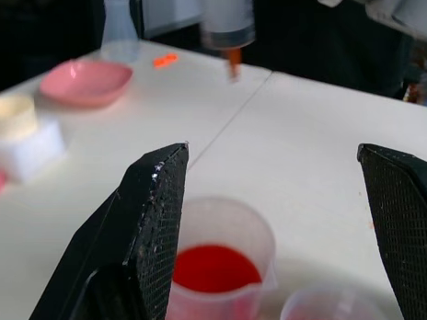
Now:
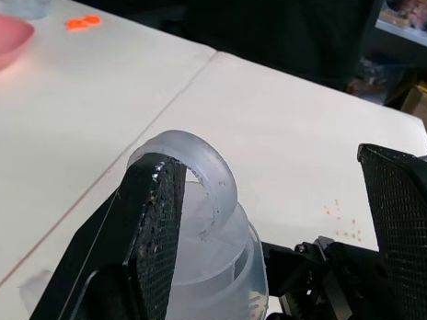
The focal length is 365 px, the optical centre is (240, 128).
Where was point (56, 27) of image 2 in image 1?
[146, 66]
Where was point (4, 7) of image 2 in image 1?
[110, 56]
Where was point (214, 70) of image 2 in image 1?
[270, 88]
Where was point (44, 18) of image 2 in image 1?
[137, 60]
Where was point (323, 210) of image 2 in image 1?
[355, 192]
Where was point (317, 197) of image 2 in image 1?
[351, 183]
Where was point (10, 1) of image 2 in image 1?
[114, 51]
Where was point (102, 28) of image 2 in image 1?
[179, 63]
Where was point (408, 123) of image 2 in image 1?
out of view
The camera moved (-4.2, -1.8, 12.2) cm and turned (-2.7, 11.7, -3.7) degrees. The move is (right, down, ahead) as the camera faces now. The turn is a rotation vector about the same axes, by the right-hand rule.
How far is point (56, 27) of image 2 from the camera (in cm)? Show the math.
In image 1: (146, 66)
Lens distortion: small
Corrected for the turn = (146, 66) rotated by (2.7, -11.7, 3.7) degrees = (65, 33)
Disparity in x = 65 - 56 = 9 px, too small to triangulate
Estimated depth ≈ 58.3 cm
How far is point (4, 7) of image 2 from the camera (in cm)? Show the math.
In image 1: (110, 56)
Lens distortion: too large to triangulate
Estimated depth ≈ 55.7 cm
